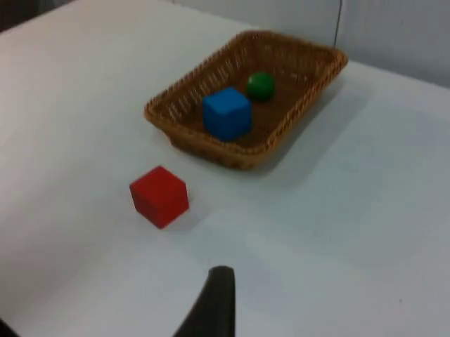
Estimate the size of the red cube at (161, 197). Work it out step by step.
Physical span ≈ 6.3 cm
Edges: (144, 175), (176, 217)
Apparent span = √((176 - 144)² + (217 - 175)²) = 53 px
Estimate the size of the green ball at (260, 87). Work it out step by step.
Physical span ≈ 4.2 cm
Edges: (260, 72), (260, 100)
Apparent span = 100 - 72 = 28 px
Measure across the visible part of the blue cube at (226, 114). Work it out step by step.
Physical span ≈ 6.7 cm
Edges: (203, 114), (251, 114)
Apparent span = 251 - 203 = 48 px
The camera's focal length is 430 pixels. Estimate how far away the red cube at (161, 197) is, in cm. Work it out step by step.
Depth = focal length × physical span / apparent span = 430 × 6.3 / 53 = 51.1 cm
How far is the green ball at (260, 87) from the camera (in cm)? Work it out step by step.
Depth = focal length × physical span / apparent span = 430 × 4.2 / 28 = 64.5 cm
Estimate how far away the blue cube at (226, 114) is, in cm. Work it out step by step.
Depth = focal length × physical span / apparent span = 430 × 6.7 / 48 = 60.0 cm
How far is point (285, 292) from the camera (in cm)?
44.6
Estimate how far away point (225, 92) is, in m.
0.598
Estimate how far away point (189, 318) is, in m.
0.087
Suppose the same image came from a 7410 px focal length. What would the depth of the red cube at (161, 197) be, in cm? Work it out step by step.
Depth = focal length × physical span / apparent span = 7410 × 6.3 / 53 = 880.8 cm
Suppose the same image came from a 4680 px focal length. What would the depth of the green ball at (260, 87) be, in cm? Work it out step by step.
Depth = focal length × physical span / apparent span = 4680 × 4.2 / 28 = 702.0 cm
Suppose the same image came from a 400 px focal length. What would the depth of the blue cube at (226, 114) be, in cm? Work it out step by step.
Depth = focal length × physical span / apparent span = 400 × 6.7 / 48 = 55.8 cm
